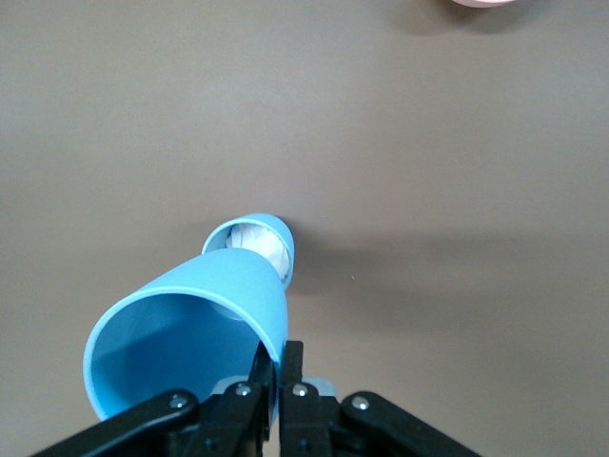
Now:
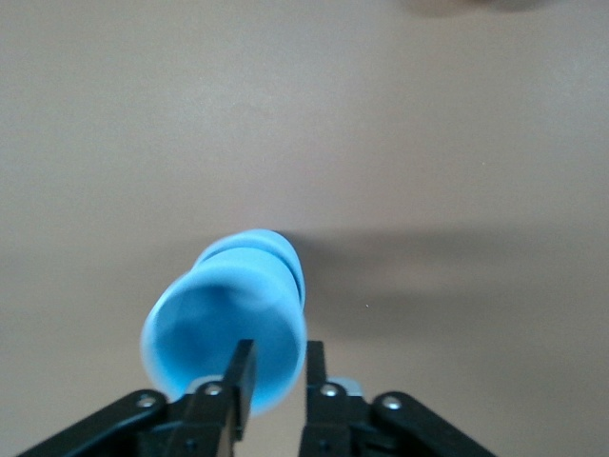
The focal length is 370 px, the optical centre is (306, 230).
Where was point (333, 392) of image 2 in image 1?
on the gripper
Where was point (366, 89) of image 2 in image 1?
[361, 93]
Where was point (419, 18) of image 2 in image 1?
[408, 35]
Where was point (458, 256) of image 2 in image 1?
[432, 239]
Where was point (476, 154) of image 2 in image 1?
[451, 153]
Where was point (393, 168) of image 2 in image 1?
[380, 161]
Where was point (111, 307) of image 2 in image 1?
[136, 269]
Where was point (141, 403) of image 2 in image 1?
on the gripper
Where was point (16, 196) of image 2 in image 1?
[60, 171]
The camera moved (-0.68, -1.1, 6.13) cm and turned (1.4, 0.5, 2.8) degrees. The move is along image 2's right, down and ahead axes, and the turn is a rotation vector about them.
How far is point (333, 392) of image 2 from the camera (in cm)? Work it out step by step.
Same point in image 1: it moves with the camera, so can't triangulate
Estimated depth ≈ 11.6 cm
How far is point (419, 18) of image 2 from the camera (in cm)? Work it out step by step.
Same point in image 1: (408, 35)
Lens distortion: small
Without the rotation = (408, 35) rotated by (-1.4, -0.5, -2.8) degrees = (394, 42)
Parallax in x = 394 − 419 = -25 px
Pixels from centre = 394 − 306 = 88 px
Depth = (focal length × move right − pixels from centre × move ahead) / parallax = (370 × (-0.68) − 88 × 6.13) / (-25) = (-251.6 − 539.44) / (-25) = -791.04 / (-25) = 31.6 cm
